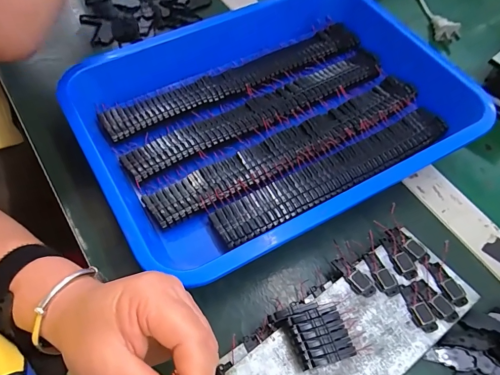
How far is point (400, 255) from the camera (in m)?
0.290
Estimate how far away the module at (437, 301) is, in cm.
27.6
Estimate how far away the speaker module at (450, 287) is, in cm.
28.4
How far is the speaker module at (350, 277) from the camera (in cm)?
28.5
